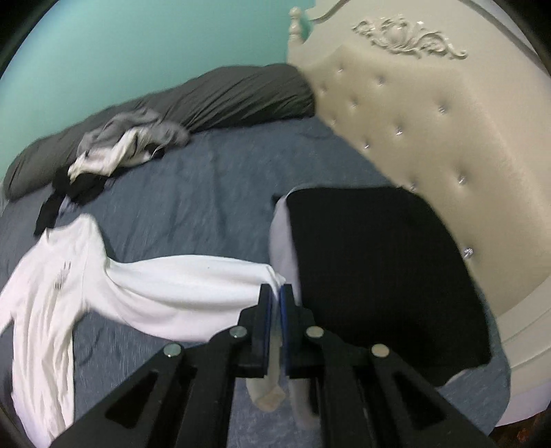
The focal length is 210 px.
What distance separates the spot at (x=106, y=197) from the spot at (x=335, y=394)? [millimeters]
Around 687 millimeters
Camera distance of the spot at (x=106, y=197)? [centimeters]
Around 47.5 centimeters
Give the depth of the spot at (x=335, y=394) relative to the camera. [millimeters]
Around 48 millimeters
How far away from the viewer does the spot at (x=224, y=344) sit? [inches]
Around 2.8 inches
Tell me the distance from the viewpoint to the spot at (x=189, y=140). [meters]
Around 0.650 meters
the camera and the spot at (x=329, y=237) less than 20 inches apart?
Yes
